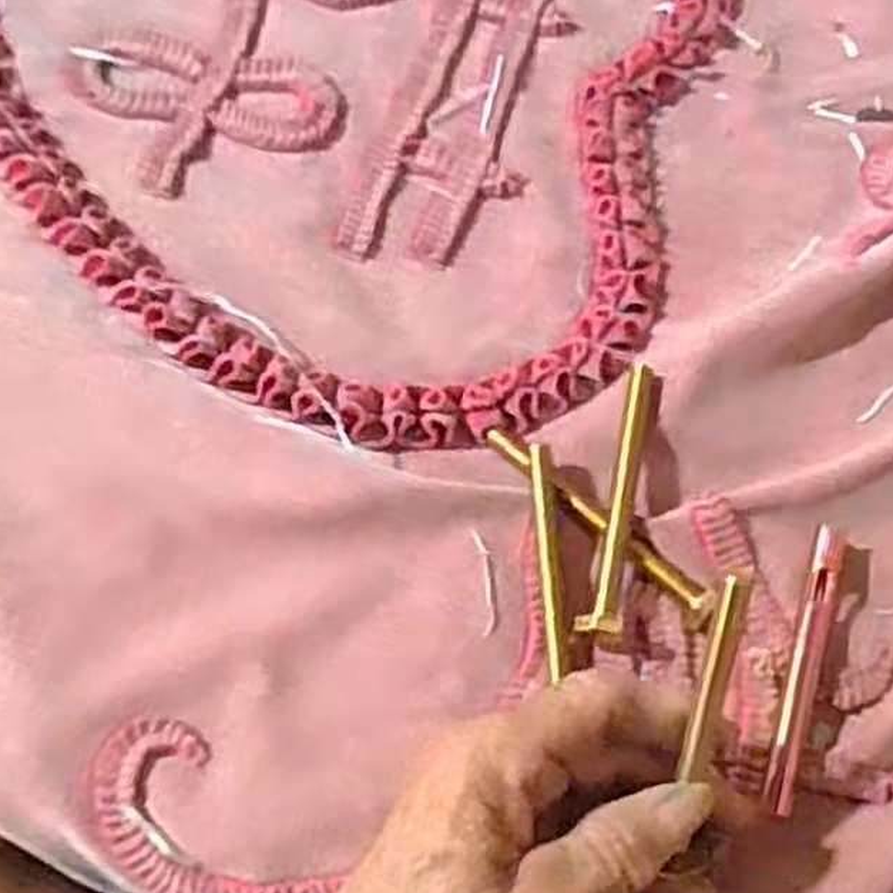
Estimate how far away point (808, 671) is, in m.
0.363
